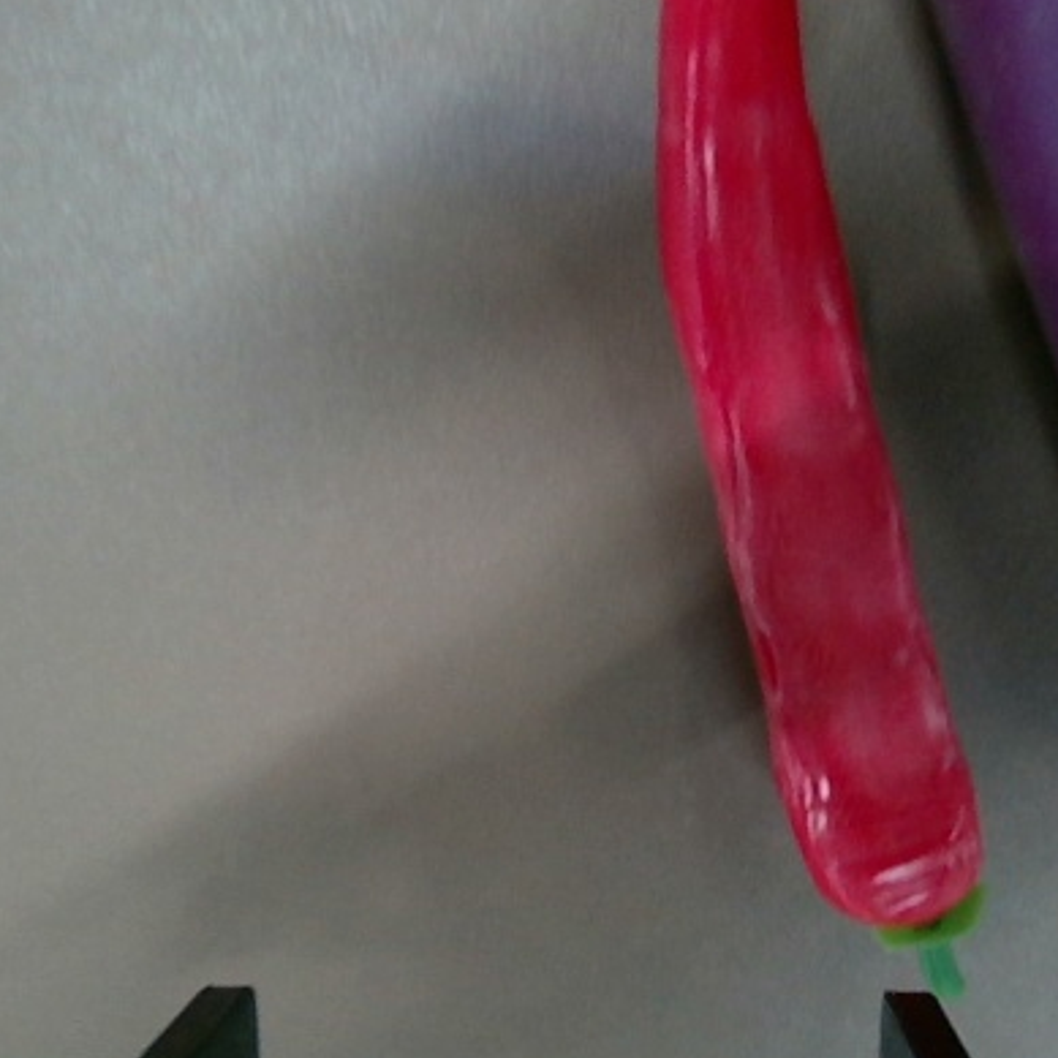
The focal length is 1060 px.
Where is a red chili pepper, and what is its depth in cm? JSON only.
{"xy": [863, 741], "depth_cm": 16.0}
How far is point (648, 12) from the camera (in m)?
0.141
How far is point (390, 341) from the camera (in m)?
0.155
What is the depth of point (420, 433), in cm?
16.1
